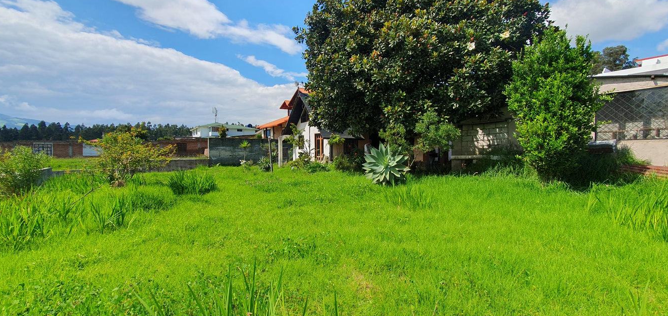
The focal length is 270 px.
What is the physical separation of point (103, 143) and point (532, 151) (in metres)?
10.6

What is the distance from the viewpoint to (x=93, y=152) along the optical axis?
1157 inches

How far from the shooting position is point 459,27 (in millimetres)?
7991

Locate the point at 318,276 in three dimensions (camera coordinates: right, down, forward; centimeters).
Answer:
(-15, 118, 274)

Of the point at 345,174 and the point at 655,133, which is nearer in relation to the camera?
the point at 655,133

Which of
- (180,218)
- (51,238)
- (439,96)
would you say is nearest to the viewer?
(51,238)

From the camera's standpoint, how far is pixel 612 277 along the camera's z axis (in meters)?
2.51

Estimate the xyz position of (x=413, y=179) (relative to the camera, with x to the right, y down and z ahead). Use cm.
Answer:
(241, 63, 816)

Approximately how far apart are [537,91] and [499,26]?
333 cm

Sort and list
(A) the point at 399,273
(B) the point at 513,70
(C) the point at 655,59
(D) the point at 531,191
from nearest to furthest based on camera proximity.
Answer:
1. (A) the point at 399,273
2. (D) the point at 531,191
3. (B) the point at 513,70
4. (C) the point at 655,59

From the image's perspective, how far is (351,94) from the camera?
10.2m

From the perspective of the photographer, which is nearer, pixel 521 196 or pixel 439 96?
pixel 521 196

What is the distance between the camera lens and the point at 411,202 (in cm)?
524

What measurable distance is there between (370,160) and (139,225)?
5.43 m

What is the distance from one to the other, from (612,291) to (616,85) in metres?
7.43

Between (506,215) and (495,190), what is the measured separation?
1.56 metres

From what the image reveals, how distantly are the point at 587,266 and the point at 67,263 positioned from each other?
5495mm

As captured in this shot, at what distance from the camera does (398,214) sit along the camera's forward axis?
15.9 feet

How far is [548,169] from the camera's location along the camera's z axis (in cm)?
593

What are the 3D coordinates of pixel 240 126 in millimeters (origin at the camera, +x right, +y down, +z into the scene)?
(-17389, -5947, 52052)

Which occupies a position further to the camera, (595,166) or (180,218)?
(595,166)

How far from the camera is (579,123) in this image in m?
5.49

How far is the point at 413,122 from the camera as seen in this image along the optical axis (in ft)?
28.8
